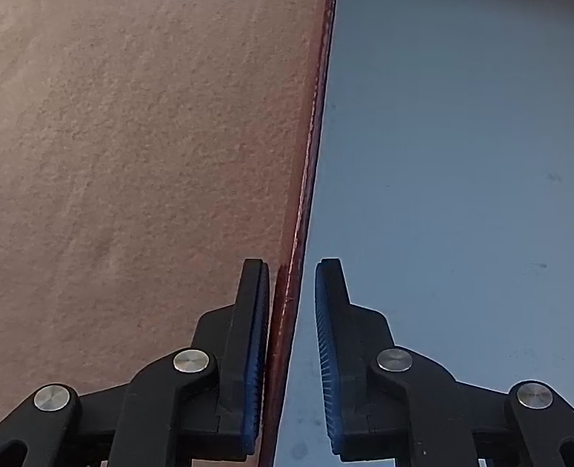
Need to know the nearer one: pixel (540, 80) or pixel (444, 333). Pixel (444, 333).
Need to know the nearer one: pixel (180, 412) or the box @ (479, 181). Pixel (180, 412).
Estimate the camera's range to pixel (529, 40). 22.3 centimeters.
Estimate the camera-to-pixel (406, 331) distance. 18.4 centimeters.
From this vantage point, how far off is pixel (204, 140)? 21.2 centimeters.
